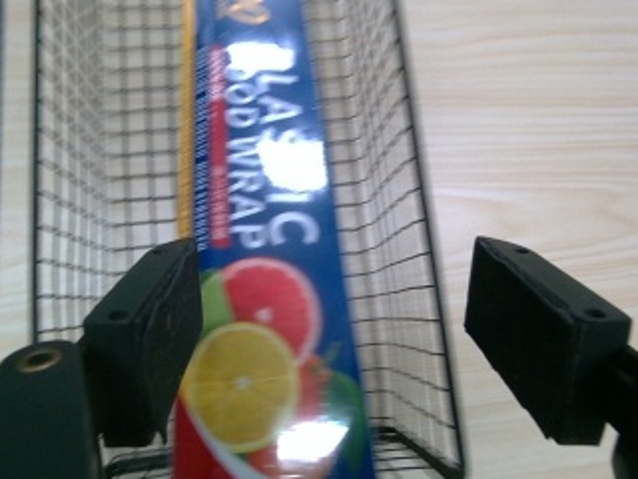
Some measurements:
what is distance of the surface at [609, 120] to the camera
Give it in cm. 28.6 cm
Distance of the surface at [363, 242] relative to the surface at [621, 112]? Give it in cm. 19.2 cm
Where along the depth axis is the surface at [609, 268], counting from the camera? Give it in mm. 269 mm
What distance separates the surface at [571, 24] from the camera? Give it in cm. 29.2 cm
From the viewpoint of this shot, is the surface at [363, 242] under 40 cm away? yes
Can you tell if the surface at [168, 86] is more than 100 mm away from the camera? yes
